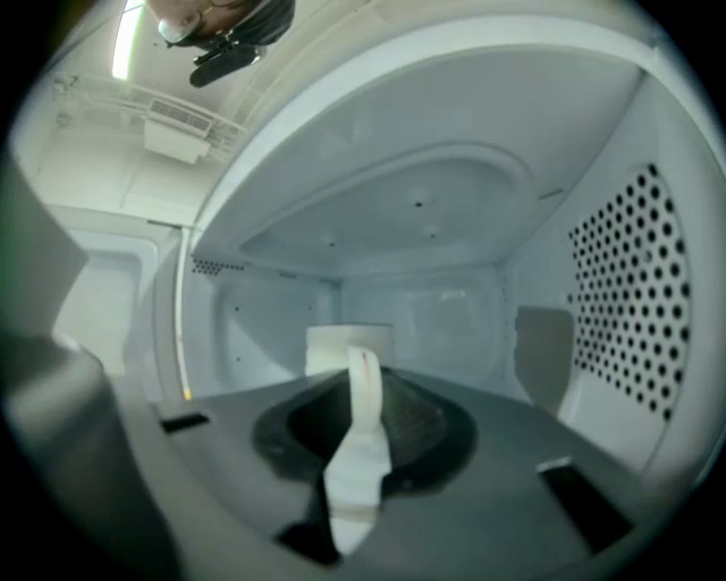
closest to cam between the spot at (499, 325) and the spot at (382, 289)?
The spot at (499, 325)
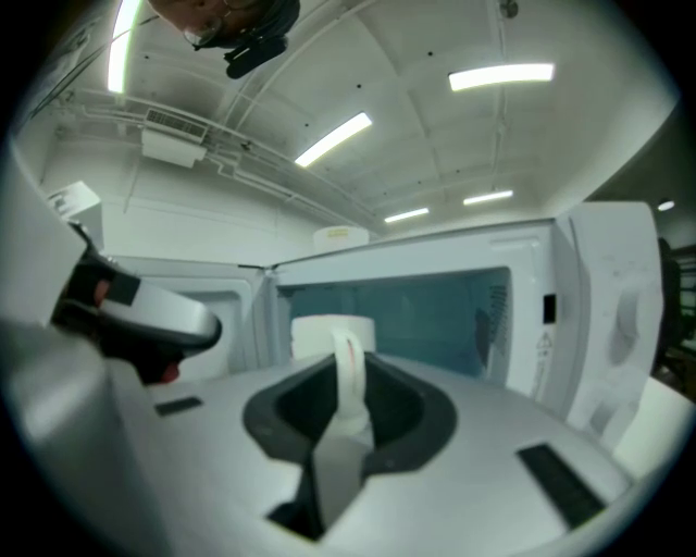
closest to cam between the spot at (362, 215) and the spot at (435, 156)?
The spot at (435, 156)
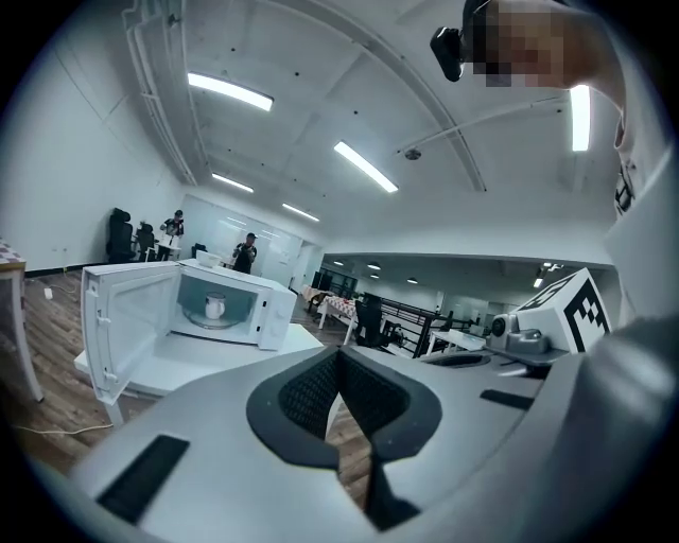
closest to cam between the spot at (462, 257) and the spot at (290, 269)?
The spot at (462, 257)
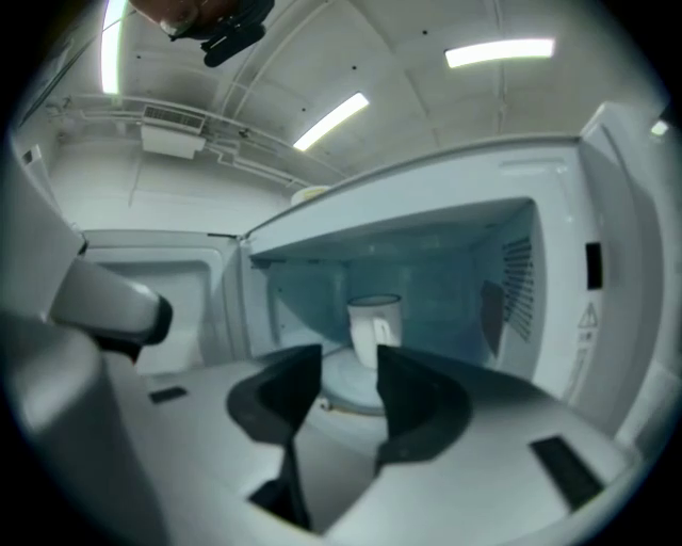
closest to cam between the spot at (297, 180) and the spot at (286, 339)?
The spot at (286, 339)
